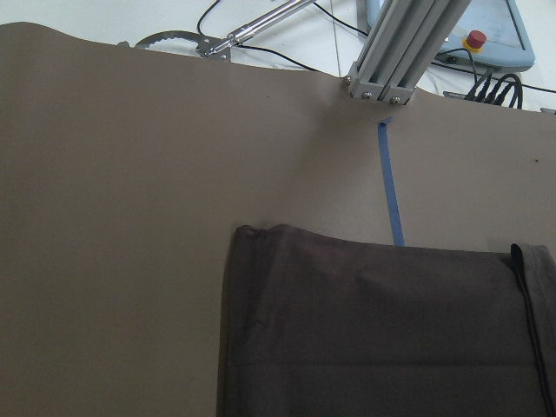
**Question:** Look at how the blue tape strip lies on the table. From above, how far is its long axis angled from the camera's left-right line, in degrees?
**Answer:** 89°.

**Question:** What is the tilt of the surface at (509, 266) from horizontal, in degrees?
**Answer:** 1°.

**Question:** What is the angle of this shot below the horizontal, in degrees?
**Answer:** 59°.

